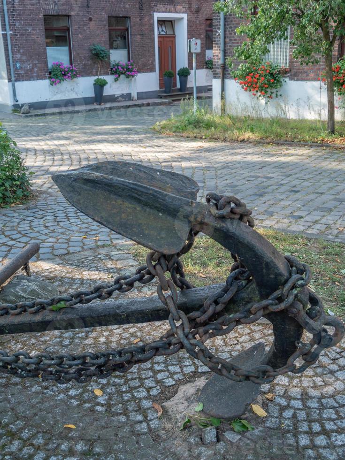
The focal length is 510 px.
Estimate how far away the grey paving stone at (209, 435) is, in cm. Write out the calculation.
Edge pixels: (209, 426), (209, 444)
True size: about 8.4 cm
Apparent size = 444 - 426 = 18 px
Distance = focal length * true size / apparent size = 510 * 8.4 / 18 = 238.0 cm
